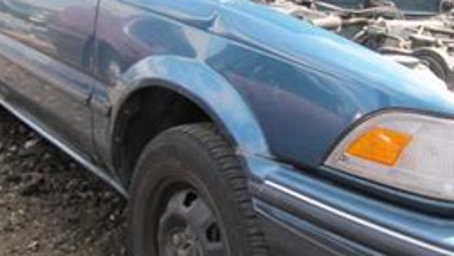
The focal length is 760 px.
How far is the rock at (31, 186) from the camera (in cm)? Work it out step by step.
Endpoints: (19, 184), (44, 184)
Actual size ≈ 12.4 cm
Size in the image = 44 - 19 = 25 px
Depth = focal length * actual size / size in the image = 760 * 12.4 / 25 = 377.0 cm
